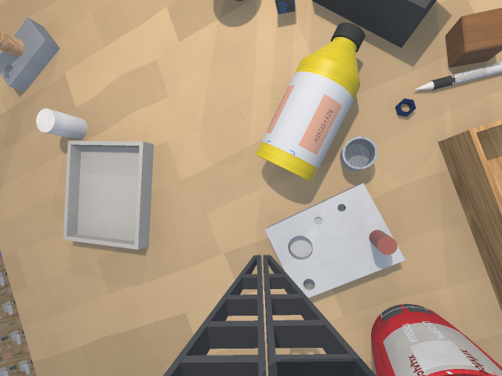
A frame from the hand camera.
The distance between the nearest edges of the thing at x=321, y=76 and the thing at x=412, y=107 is 4.7 cm.
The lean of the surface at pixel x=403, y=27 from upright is 0 degrees.
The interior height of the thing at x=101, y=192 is 1.7 cm.
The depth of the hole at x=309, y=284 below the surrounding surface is 1.8 cm.
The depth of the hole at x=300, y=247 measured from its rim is 1.2 cm.
